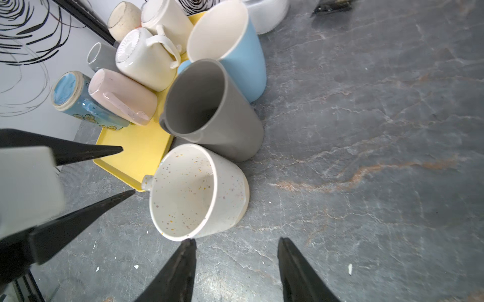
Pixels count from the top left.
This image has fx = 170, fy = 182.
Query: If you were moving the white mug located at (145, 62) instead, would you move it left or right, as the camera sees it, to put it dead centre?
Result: right
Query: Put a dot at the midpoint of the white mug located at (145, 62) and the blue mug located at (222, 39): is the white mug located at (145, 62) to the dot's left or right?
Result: left
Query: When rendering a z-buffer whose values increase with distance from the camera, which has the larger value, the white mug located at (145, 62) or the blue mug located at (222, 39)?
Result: the white mug
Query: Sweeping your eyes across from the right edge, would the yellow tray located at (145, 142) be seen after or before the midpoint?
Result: after
